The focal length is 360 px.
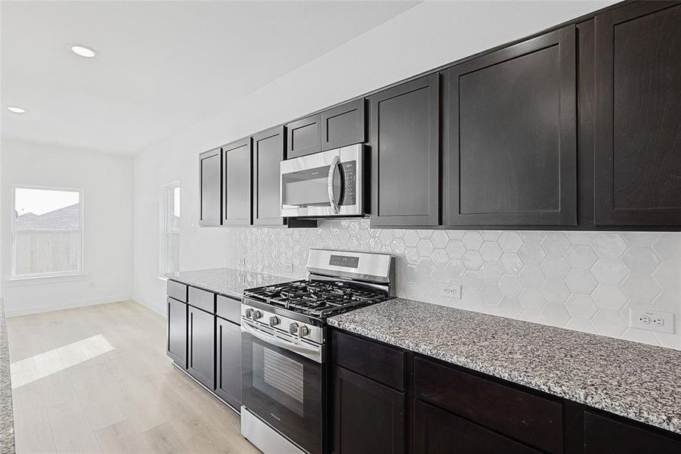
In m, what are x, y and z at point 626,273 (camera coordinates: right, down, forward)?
(1.24, 0.20, 1.55)

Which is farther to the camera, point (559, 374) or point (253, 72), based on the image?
point (253, 72)

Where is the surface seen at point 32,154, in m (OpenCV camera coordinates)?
(-4.98, -1.17, 5.77)

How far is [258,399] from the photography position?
2.34 m

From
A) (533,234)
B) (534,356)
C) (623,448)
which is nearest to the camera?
(623,448)

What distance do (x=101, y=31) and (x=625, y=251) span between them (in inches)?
136

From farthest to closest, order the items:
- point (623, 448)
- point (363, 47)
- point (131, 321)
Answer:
point (131, 321) → point (363, 47) → point (623, 448)

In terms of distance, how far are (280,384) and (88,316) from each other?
5049 mm

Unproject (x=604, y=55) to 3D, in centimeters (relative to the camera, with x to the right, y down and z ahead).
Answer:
(98, -63, 132)

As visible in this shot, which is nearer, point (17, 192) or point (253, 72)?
point (253, 72)

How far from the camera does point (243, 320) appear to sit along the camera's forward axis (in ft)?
8.00

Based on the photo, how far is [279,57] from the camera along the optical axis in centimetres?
299

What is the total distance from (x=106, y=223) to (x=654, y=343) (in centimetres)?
763

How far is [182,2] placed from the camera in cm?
222

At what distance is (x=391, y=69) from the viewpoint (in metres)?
2.47

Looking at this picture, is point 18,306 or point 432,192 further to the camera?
point 18,306

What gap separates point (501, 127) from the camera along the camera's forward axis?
160 centimetres

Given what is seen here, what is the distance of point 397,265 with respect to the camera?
243 cm

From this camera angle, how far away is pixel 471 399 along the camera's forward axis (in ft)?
4.46

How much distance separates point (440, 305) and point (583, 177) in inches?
43.2

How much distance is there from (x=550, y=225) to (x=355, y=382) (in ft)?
3.78

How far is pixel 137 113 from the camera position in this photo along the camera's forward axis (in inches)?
172

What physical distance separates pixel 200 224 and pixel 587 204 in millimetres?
3536
